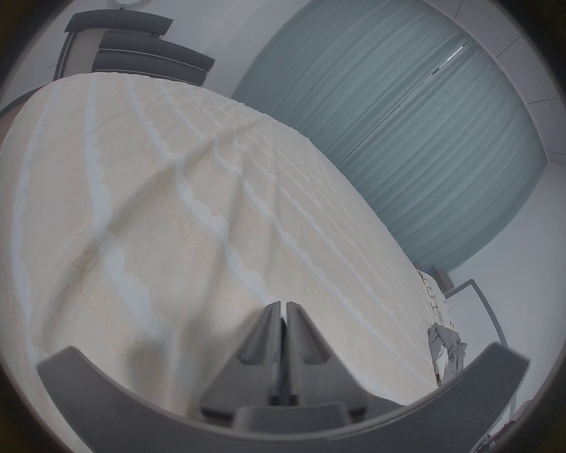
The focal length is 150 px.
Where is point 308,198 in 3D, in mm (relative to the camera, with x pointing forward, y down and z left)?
(299, -56, -52)

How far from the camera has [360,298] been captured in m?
0.206

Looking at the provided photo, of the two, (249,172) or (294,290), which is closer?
(294,290)

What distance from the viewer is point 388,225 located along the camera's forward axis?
133.4cm

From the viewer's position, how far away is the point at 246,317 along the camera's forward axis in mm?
96

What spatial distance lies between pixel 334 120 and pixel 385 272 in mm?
1449

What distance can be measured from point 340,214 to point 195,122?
366mm

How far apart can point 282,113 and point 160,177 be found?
1.768 meters

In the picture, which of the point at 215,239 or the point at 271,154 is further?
the point at 271,154

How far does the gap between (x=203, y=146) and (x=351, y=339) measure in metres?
0.298

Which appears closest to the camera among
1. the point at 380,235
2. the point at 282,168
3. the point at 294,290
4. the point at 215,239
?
the point at 215,239

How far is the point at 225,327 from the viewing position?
8.3 centimetres

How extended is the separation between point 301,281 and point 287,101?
183.4 centimetres

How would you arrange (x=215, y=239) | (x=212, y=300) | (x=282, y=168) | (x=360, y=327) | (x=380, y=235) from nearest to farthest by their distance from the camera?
(x=212, y=300) < (x=215, y=239) < (x=360, y=327) < (x=282, y=168) < (x=380, y=235)

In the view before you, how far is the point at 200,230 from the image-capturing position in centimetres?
11.0

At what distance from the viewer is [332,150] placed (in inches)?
53.12

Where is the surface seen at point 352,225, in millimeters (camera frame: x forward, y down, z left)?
(392, -5, -187)

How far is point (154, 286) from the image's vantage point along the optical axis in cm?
6.9

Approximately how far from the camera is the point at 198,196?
0.127m

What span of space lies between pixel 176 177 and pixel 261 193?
0.350 feet

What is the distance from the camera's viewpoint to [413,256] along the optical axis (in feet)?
4.261

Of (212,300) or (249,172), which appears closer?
(212,300)

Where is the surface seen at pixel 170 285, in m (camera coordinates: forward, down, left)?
(0.076, 0.035, 0.068)
